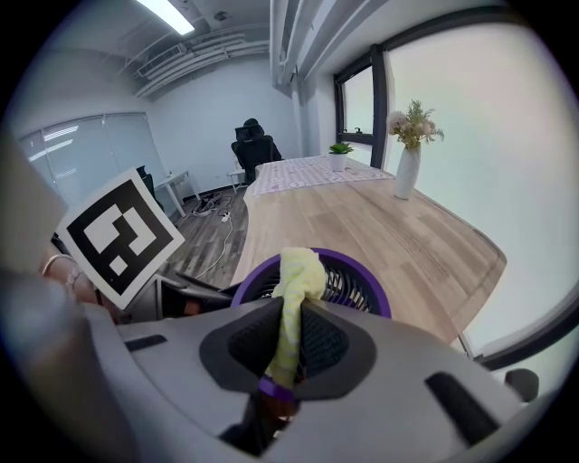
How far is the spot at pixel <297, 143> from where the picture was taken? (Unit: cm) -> 255 cm
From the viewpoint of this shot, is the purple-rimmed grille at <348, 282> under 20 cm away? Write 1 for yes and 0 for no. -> 1
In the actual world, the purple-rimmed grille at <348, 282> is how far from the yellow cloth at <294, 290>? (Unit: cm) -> 8 cm
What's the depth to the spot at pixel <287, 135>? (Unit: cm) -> 250 cm
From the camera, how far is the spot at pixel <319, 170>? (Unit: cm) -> 77 cm
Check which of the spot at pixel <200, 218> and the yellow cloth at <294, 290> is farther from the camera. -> The spot at pixel <200, 218>
